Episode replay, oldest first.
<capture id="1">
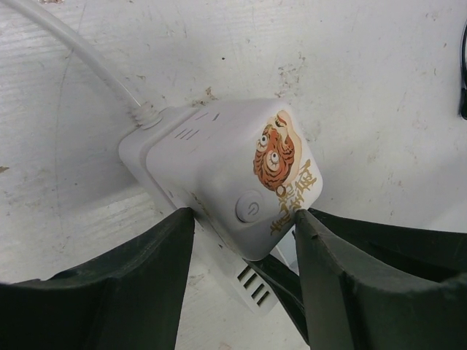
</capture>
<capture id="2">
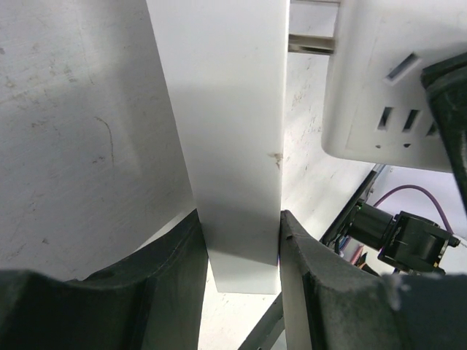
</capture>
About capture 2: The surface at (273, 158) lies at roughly 9.7 centimeters from the camera.
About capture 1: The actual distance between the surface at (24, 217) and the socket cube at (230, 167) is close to 12.8 centimeters.
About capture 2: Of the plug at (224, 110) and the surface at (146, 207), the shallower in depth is the plug at (224, 110).
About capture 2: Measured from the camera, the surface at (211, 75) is 7.9 centimeters away.
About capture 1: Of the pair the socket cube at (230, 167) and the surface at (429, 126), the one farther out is the surface at (429, 126).
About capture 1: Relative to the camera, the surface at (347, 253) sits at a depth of 8.7 centimeters.
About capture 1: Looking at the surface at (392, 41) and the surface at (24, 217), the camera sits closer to the surface at (24, 217).
